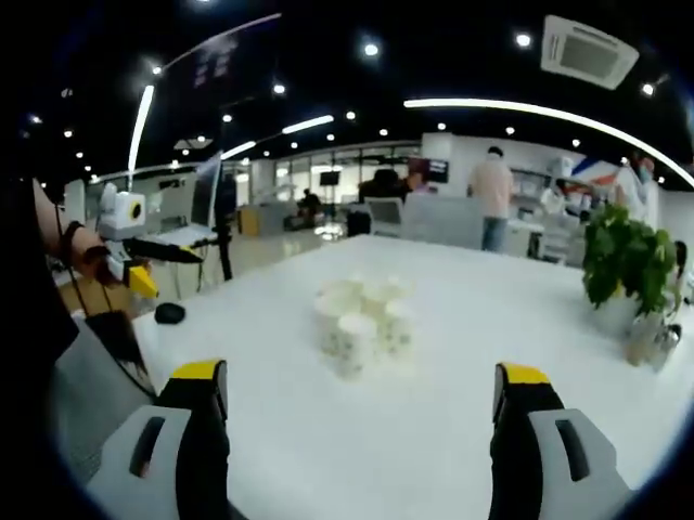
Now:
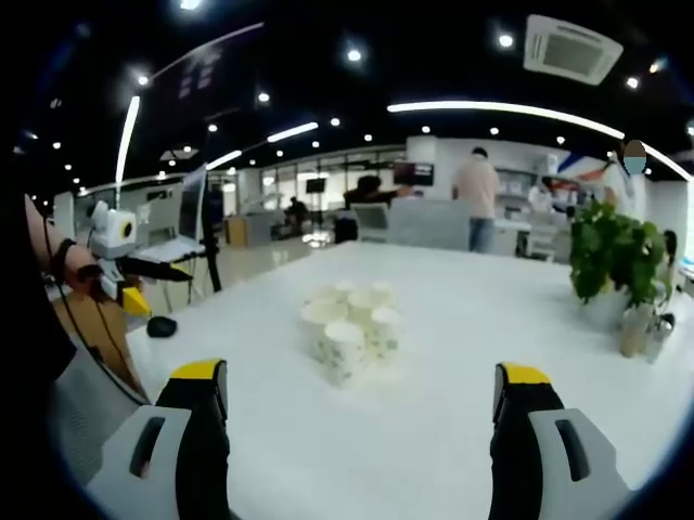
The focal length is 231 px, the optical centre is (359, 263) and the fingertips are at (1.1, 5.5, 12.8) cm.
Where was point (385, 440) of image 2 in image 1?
[393, 436]
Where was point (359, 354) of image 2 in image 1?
[371, 348]
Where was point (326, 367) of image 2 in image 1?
[337, 360]
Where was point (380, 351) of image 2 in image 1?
[392, 345]
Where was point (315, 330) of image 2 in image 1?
[327, 322]
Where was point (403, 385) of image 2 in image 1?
[414, 381]
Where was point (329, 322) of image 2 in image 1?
[342, 314]
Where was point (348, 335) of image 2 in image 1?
[362, 328]
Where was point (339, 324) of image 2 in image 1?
[353, 317]
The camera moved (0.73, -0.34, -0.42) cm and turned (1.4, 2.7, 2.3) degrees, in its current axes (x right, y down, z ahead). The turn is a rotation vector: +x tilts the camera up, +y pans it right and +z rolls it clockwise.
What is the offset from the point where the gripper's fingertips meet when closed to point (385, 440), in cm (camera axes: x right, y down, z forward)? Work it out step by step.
In image 1: (393, 436)
Lens distortion: too large to triangulate
Depth by eye ≈ 20.8 cm
Right of the camera ≈ 3.1 cm
Down from the camera ≈ 20.5 cm
Offset = (right, down, depth) - fingertips = (3.1, 20.5, 20.8) - (1.1, 5.5, 12.8) = (2.0, 15.0, 8.0) cm
Between the fingers? no
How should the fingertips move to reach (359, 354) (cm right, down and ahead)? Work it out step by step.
In image 1: (371, 348)
Lens distortion: small
With the camera's turn undone = (371, 348) rotated by (-1.4, -2.7, -2.3) degrees = (364, 354)
Shift in x = 364 - 359 = 5 px, too small to triangulate
Depth by eye ≈ 29.7 cm
Right of the camera ≈ 0.1 cm
Down from the camera ≈ 12.4 cm
Offset = (right, down, depth) - fingertips = (0.1, 12.4, 29.7) - (1.1, 5.5, 12.8) = (-1.0, 6.9, 16.9) cm
Between the fingers? no
